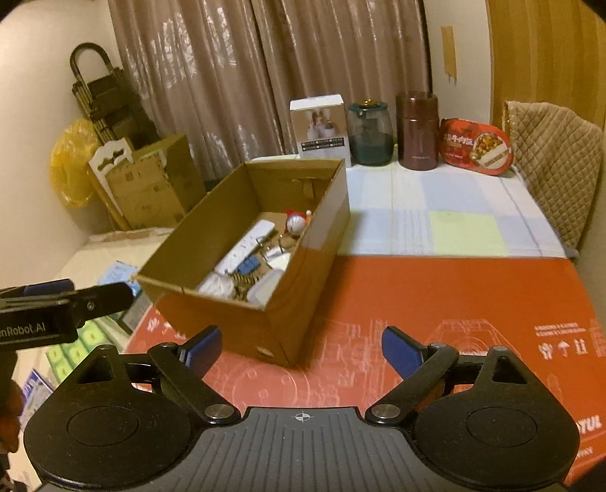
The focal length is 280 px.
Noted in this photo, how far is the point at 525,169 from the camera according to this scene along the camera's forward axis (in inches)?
23.69

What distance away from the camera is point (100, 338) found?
0.679 m

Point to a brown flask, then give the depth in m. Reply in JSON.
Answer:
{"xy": [417, 131], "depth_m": 0.594}

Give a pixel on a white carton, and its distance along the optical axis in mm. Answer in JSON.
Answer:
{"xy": [322, 131], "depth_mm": 649}

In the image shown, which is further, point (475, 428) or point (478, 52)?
point (478, 52)

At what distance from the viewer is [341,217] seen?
0.486 metres

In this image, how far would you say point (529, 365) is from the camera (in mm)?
267

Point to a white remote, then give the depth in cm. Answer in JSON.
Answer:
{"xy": [244, 248], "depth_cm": 52.3}

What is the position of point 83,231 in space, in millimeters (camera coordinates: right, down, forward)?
(-1339, -188, 1349)

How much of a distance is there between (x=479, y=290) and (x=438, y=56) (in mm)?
1204

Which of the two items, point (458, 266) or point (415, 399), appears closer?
point (415, 399)

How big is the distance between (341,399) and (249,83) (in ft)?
5.516

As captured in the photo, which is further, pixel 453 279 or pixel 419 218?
pixel 419 218

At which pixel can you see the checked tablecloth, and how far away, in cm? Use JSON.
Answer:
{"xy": [455, 216], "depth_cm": 50.9}

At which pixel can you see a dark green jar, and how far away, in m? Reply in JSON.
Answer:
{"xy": [369, 134], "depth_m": 0.650}

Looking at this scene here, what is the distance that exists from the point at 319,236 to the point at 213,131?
1633mm

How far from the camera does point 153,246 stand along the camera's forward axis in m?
1.141

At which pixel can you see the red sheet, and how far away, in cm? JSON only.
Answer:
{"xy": [455, 303], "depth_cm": 37.1}

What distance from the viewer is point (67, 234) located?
1.240m

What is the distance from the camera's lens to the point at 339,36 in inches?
44.29

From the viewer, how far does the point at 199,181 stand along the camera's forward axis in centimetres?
137.9

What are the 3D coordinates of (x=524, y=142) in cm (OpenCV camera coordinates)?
(63.2, -33.7, 56.4)

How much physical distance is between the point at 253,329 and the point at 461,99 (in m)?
1.087
